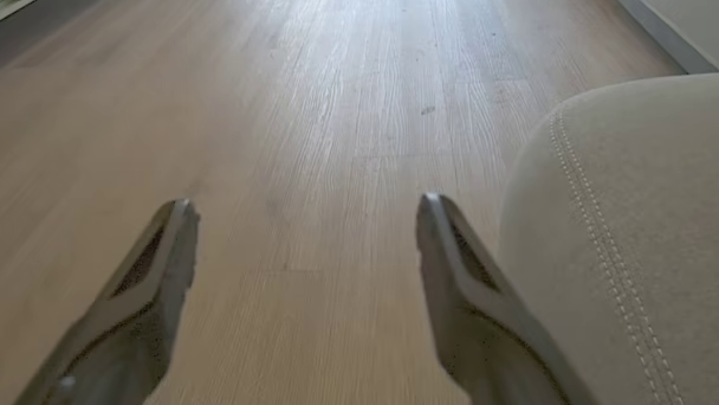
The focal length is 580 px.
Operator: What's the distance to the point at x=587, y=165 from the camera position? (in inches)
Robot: 16.5 inches
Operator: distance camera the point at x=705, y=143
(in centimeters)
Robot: 38.4 centimeters
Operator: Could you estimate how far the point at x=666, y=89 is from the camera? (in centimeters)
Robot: 45.1 centimeters
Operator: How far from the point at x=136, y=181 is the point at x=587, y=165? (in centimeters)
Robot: 84.3 centimeters
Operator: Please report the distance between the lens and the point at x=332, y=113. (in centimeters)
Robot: 117.6 centimeters
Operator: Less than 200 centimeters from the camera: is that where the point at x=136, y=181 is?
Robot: yes
